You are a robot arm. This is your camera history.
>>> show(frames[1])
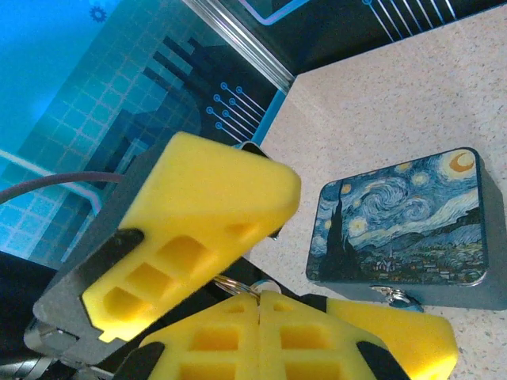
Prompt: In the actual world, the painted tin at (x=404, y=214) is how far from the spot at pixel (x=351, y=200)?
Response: 67 millimeters.

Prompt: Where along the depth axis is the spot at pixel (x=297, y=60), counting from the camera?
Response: 778 millimeters.

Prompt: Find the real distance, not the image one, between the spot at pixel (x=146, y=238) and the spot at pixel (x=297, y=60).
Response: 800 millimeters.

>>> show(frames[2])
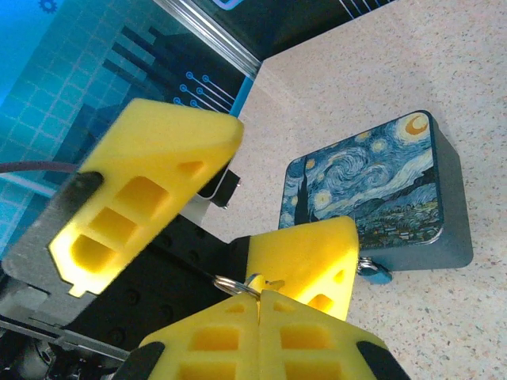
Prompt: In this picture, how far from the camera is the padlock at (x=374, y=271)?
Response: 301 millimeters.

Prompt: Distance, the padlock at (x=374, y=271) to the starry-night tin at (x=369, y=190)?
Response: 81 millimeters.

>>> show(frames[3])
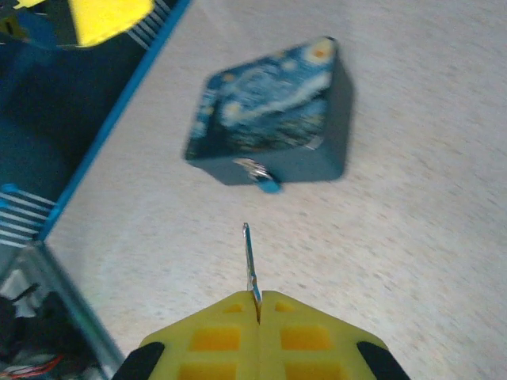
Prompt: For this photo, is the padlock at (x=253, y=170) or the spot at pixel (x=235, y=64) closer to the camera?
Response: The padlock at (x=253, y=170).

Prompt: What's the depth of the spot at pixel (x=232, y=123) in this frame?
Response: 338 millimeters.

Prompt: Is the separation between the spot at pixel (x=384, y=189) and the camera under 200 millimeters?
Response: No.

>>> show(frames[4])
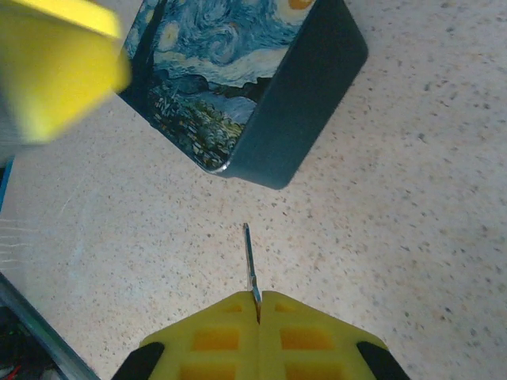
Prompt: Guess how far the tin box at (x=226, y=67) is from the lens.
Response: 188 millimeters.

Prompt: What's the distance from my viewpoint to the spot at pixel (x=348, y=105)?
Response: 218 millimeters.

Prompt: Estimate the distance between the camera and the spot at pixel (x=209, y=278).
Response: 268 millimeters.

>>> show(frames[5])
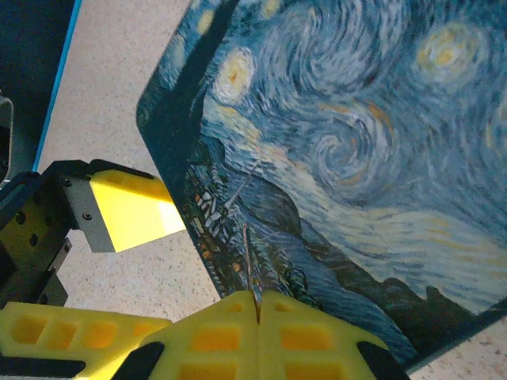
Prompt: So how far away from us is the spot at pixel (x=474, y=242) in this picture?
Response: 67 millimeters.

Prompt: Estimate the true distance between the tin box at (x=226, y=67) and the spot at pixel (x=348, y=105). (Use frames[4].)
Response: 90 millimeters.

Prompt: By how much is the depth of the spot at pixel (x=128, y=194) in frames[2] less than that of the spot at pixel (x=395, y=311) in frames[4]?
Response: 99 millimeters.

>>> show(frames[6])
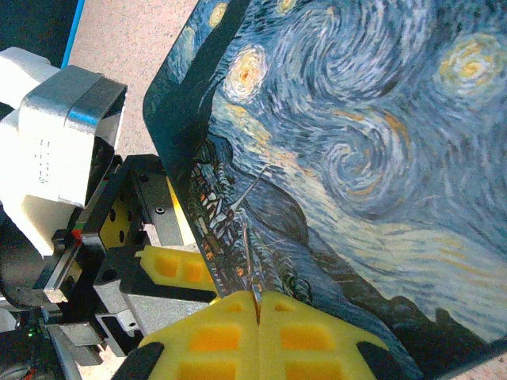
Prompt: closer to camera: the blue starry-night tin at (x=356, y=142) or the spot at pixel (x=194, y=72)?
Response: The blue starry-night tin at (x=356, y=142).

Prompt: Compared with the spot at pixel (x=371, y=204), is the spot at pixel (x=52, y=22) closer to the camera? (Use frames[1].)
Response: No.

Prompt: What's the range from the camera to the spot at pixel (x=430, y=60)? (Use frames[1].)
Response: 474 millimeters.

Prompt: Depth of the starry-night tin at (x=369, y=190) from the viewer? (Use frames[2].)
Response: 287 millimeters.

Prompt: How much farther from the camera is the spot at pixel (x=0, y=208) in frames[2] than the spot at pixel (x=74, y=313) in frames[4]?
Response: 191 millimeters.

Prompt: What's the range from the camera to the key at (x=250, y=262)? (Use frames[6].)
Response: 109 millimeters.

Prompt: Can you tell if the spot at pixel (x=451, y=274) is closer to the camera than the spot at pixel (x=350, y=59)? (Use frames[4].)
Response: Yes.

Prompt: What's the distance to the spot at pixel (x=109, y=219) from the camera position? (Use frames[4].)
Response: 374 millimeters.

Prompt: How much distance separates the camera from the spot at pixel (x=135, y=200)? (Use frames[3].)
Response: 519 millimeters.

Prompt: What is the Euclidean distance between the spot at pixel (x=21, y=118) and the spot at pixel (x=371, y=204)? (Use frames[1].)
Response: 637 millimeters.

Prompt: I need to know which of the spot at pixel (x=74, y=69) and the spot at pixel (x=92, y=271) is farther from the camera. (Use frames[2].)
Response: The spot at pixel (x=74, y=69).

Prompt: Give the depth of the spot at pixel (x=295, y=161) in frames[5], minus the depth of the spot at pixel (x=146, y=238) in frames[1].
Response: 33 millimeters.

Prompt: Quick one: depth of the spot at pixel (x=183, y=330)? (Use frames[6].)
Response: 69 millimeters.

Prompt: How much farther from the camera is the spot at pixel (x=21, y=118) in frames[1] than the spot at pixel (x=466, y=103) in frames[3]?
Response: 297 millimeters.

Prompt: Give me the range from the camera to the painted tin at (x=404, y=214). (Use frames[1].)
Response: 294 millimeters.

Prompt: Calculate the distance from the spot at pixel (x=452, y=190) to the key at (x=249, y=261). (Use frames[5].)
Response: 65 millimeters.

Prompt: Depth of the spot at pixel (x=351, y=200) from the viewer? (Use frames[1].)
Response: 351 millimeters.

